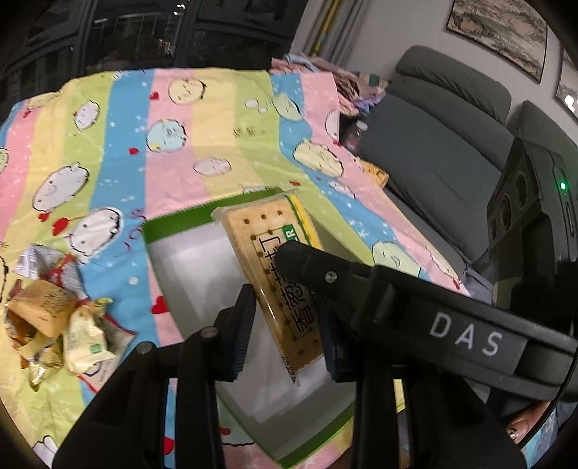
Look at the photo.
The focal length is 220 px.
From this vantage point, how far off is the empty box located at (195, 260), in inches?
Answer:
roughly 10.6 inches
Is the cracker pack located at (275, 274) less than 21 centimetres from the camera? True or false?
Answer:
true
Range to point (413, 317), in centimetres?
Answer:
roughly 4.1 centimetres
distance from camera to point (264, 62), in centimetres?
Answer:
roughly 113.0 centimetres
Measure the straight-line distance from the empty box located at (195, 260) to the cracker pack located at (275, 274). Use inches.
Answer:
roughly 7.7 inches
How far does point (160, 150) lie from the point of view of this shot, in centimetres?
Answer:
roughly 43.9 centimetres
